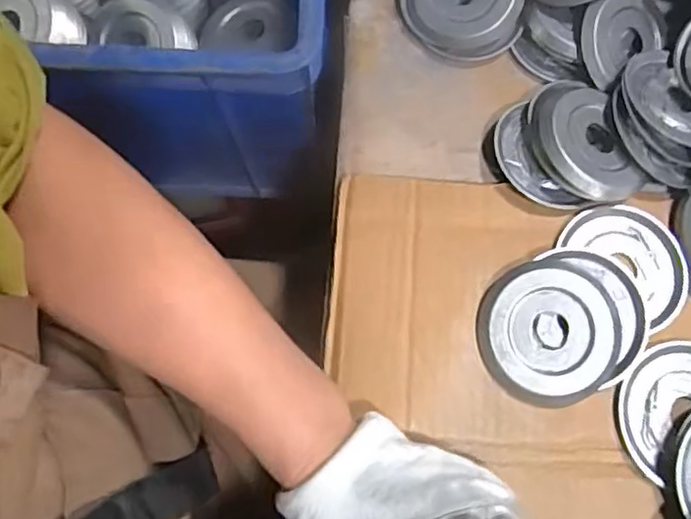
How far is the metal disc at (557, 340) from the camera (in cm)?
38.4
